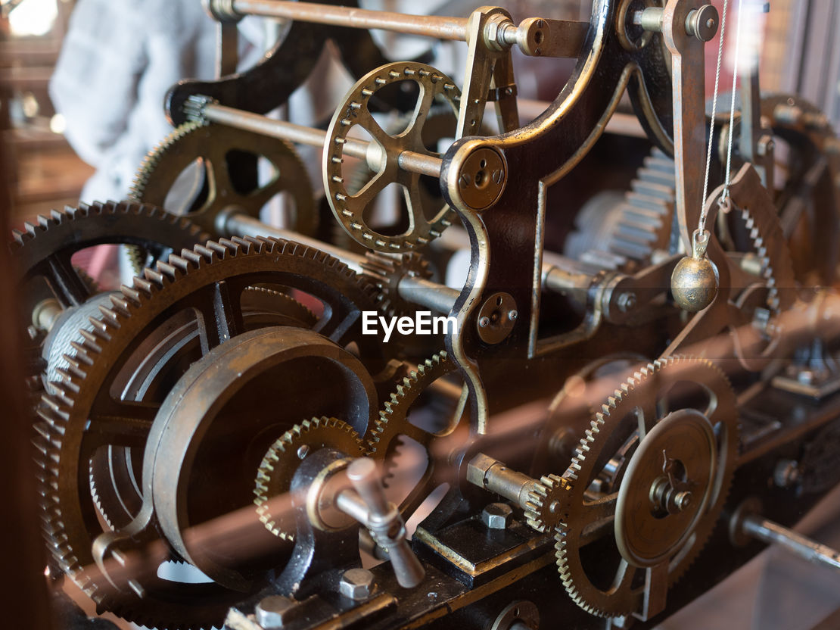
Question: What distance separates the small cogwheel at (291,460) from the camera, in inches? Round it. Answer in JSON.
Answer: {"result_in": 36}

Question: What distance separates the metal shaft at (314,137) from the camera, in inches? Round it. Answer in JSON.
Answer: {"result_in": 42}

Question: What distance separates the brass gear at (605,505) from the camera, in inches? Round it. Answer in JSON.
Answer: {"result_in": 41}

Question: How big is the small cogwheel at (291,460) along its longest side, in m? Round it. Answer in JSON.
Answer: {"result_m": 0.08}

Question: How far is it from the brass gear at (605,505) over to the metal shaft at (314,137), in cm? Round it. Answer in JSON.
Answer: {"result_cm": 37}

